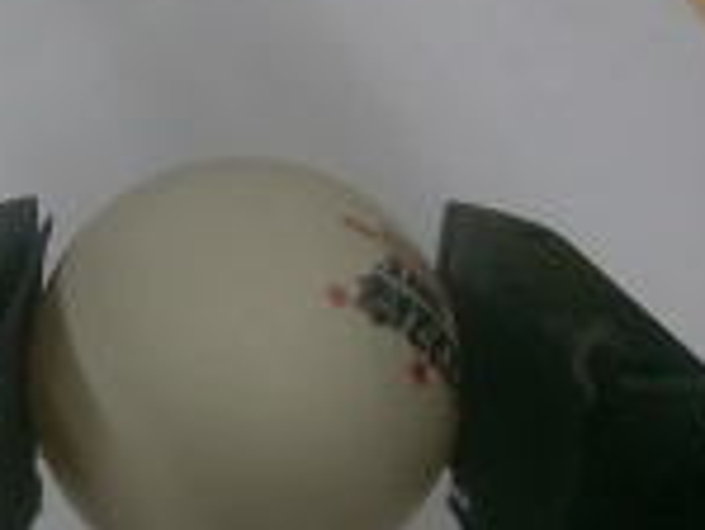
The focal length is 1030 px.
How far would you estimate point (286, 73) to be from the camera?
286mm

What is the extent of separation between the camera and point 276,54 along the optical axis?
28.7cm

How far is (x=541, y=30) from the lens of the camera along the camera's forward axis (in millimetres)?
317

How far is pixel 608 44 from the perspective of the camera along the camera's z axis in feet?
1.06

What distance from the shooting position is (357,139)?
0.948 feet

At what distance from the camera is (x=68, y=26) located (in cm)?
26.8

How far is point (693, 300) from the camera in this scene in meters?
0.31

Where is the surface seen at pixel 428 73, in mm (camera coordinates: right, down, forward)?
(20, -55, 301)

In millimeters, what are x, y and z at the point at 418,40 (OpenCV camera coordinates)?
(18, -65, 303)

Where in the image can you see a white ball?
[238, 376]

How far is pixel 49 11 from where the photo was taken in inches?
10.50
